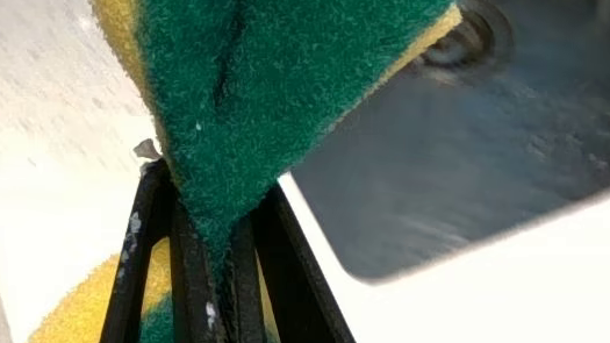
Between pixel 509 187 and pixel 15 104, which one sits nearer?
pixel 15 104

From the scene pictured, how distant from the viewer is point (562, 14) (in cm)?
74.2

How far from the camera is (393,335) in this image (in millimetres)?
344

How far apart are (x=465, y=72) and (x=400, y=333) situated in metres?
0.403

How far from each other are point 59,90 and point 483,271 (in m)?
0.243

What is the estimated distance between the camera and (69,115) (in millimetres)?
408

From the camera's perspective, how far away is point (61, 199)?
1.228 ft

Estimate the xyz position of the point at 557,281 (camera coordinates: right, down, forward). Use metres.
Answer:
(0.107, 0.049, 0.360)

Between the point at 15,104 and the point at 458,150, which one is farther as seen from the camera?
the point at 458,150

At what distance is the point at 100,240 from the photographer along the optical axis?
364 mm

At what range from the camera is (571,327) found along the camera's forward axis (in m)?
0.347

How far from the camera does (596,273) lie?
0.365 metres

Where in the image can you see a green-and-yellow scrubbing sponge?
(255, 27)

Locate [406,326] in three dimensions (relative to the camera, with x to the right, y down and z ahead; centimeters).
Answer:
(4.2, 6.8, 34.7)

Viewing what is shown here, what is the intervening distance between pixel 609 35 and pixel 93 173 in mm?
514

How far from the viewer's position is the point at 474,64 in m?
0.709

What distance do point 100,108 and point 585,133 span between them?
42.0 centimetres
